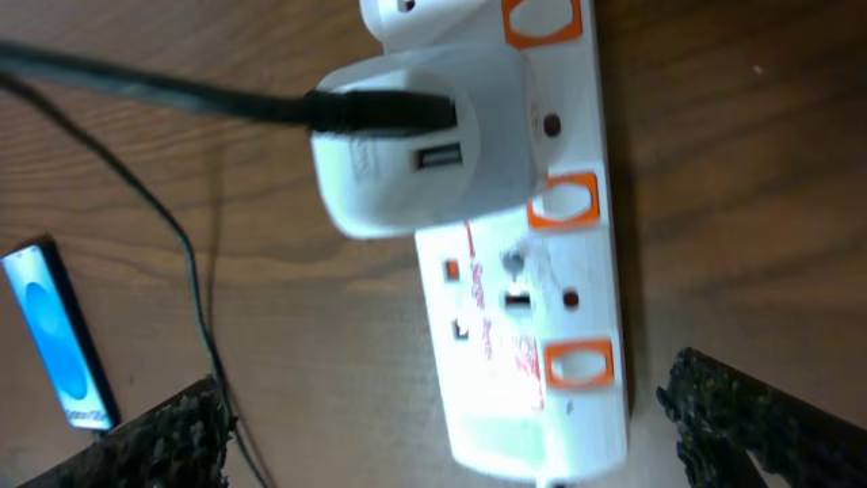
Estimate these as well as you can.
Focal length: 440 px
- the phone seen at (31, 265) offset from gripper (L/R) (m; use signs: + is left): +0.309
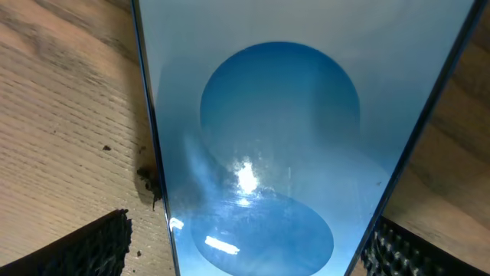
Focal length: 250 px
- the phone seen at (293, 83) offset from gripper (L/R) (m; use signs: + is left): -0.013
